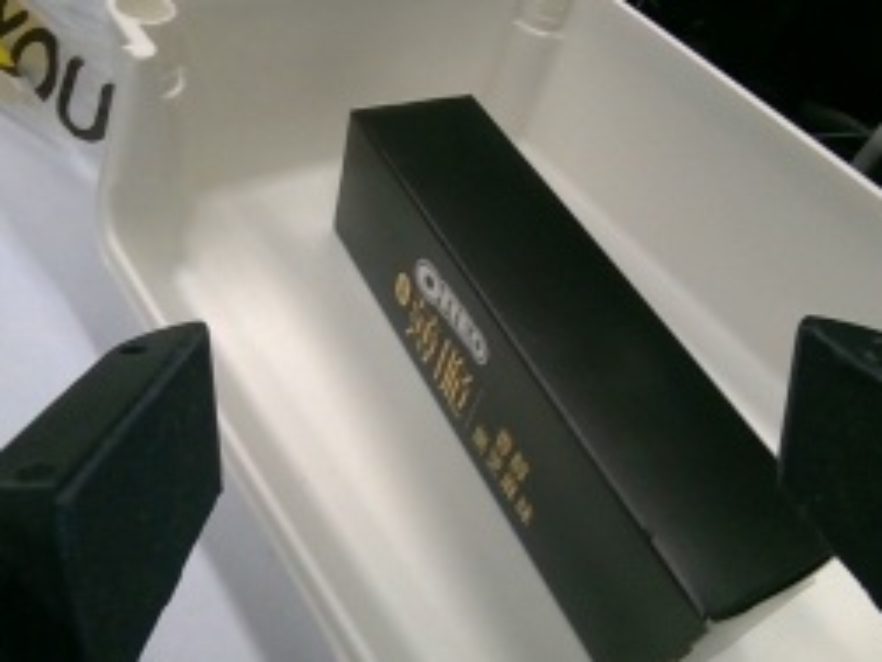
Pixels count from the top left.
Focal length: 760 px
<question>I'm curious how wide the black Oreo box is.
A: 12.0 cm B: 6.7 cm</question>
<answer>B</answer>
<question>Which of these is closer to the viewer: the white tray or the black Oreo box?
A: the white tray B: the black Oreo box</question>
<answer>B</answer>
